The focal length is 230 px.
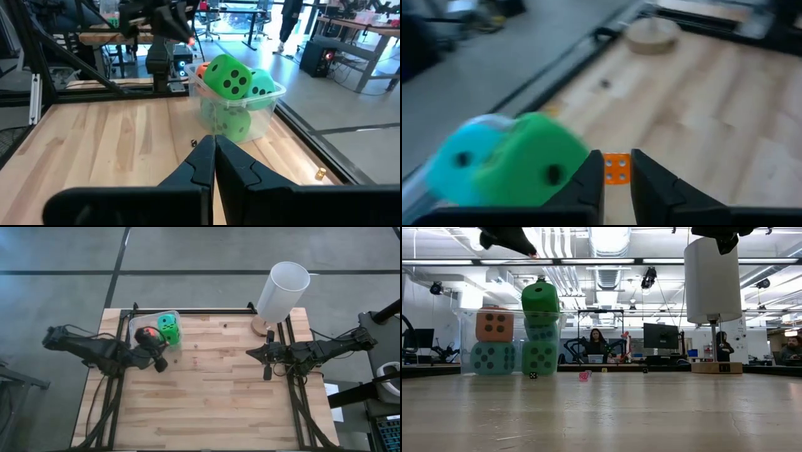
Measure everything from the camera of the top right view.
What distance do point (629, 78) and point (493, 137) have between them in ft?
1.241

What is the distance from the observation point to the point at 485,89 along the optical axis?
6.665 feet

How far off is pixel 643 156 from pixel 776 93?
0.515 meters

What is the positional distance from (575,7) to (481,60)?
139.7cm

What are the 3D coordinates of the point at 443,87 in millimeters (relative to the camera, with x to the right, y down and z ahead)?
(-1494, -240, 2120)

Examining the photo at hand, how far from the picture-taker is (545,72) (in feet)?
6.912

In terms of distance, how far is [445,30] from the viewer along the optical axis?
269.8cm

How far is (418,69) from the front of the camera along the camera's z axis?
7.607 ft

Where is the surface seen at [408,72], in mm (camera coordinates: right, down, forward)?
(-1963, -408, 2259)

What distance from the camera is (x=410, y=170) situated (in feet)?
4.914

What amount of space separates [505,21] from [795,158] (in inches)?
128.85

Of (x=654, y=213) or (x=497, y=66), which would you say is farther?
(x=497, y=66)

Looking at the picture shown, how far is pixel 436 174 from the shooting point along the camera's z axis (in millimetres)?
221

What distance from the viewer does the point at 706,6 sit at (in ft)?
2.450

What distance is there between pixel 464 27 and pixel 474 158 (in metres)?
3.213

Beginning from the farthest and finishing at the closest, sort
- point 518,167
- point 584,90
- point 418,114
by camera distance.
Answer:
point 418,114
point 584,90
point 518,167

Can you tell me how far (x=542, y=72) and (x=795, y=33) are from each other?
185.4 centimetres

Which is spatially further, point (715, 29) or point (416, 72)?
point (416, 72)

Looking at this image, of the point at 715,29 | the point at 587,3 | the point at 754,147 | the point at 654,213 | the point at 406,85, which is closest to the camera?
the point at 654,213

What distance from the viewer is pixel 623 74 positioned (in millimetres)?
571

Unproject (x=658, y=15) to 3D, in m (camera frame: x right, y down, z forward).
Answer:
(0.180, -0.309, 0.736)

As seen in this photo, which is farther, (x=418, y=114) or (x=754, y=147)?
(x=418, y=114)

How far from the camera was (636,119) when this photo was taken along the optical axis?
466mm
